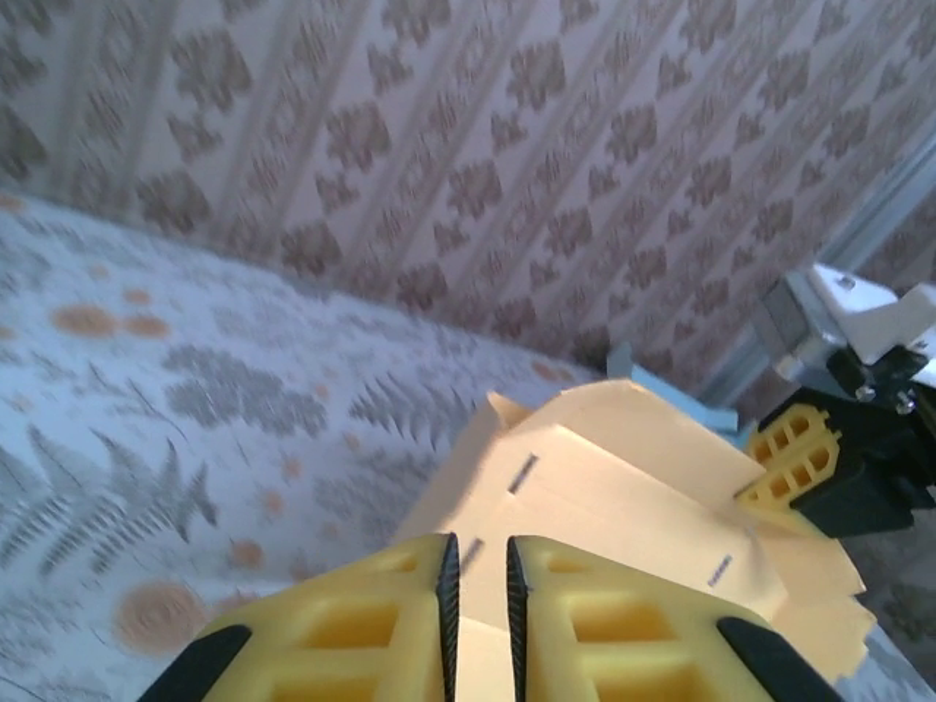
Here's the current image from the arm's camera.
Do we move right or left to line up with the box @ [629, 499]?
right
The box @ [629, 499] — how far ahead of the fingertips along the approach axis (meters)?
0.149 m
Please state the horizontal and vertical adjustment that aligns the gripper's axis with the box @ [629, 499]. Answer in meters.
right 0.074 m, then down 0.114 m
